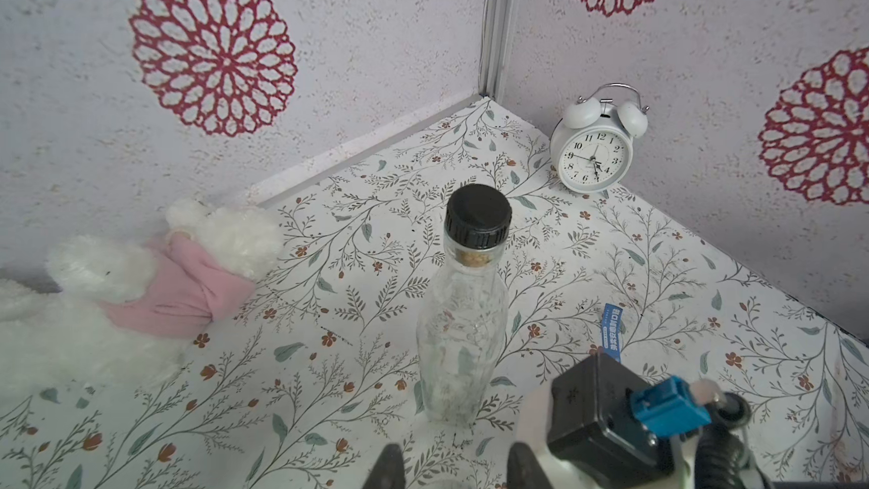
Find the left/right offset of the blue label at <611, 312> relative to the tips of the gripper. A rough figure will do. Looks like 0.19m right.
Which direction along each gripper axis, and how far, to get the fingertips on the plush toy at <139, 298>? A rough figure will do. It's 0.27m left, 0.06m down and 0.18m forward.
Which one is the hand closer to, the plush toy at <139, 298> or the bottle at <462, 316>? The bottle is closer.
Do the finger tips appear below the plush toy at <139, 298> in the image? Yes.
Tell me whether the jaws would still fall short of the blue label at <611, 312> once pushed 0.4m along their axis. no
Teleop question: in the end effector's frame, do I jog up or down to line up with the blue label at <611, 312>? It's down.
